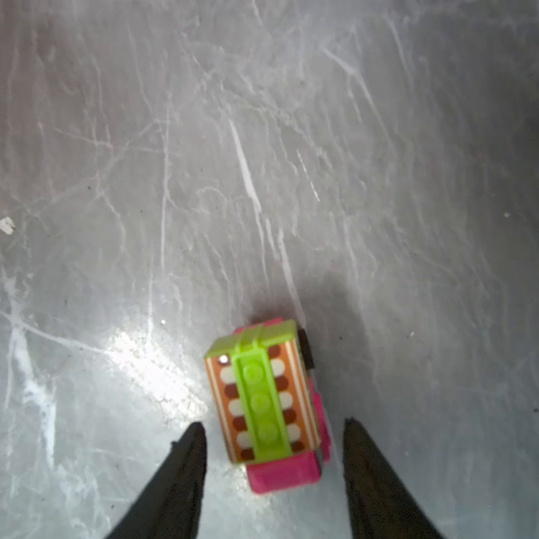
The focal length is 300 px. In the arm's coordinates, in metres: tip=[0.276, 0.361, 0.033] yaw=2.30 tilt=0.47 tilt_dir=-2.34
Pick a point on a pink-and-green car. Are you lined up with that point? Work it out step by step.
Pink-and-green car: pixel (268, 404)
Spot straight below the gripper: (270, 435)
Gap right in the image ≈ 0.000 m
Gap up in the image ≈ 0.013 m
Image right, in the arm's axes = (cos(yaw), sin(yaw)) = (cos(2.30), sin(2.30)) = (-0.666, 0.746)
Image up, in the arm's axes = (-sin(yaw), cos(yaw)) = (-0.746, -0.666)
Move = gap right × image right + gap up × image up = 0.000 × (-0.666, 0.746) + 0.013 × (-0.746, -0.666) = (-0.010, -0.009) m
New position = tip + move = (0.276, 0.361) + (-0.010, -0.009) = (0.266, 0.352) m
Distance to move = √((-0.010)² + (-0.009)²) = 0.013 m
Lined up (within 0.02 m)? 0.013 < 0.02, so yes
